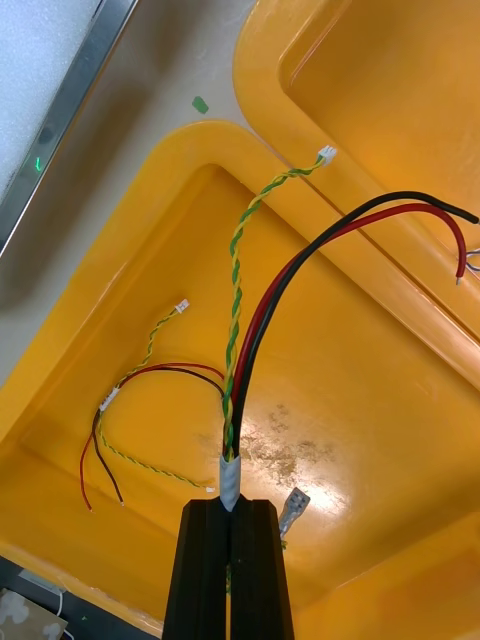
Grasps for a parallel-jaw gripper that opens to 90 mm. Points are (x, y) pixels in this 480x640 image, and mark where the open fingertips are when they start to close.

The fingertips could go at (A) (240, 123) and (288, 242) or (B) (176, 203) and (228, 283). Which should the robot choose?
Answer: A

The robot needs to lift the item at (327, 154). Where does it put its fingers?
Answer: [[275, 137], [307, 209]]

